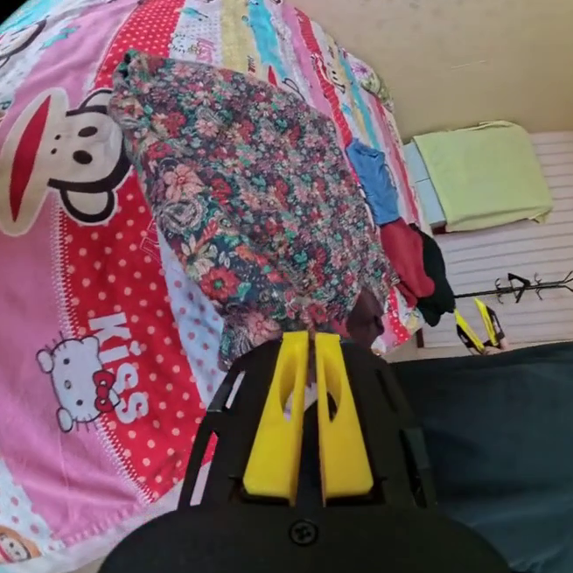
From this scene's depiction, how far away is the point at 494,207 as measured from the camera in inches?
57.35

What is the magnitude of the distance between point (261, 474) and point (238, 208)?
268 mm

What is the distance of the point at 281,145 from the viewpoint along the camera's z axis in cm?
39.3

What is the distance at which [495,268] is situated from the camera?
5.812ft

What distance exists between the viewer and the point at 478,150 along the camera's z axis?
1423 mm

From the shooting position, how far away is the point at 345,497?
0.048 meters

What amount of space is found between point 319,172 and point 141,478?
52.1 cm

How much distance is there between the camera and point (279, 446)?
6.4cm

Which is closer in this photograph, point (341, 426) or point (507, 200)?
point (341, 426)

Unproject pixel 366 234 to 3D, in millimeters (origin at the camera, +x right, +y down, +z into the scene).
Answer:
(169, -116, 520)

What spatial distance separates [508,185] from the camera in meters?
1.365

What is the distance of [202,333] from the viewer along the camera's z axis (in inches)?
9.61

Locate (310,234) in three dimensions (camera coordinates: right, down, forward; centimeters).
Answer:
(3.3, -7.5, 35.9)

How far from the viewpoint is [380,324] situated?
46.1 cm

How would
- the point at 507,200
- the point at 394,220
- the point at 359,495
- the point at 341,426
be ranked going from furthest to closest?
the point at 507,200, the point at 394,220, the point at 341,426, the point at 359,495

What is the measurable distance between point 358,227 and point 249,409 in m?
0.486

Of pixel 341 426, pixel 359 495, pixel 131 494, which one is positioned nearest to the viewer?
pixel 359 495

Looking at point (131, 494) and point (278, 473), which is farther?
point (131, 494)

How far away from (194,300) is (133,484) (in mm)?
189

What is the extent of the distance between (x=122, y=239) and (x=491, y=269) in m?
2.553

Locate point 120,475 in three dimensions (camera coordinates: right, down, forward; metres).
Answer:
(-0.153, 0.150, 0.145)

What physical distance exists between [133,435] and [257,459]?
182 millimetres

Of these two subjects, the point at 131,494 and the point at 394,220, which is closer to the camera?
the point at 131,494
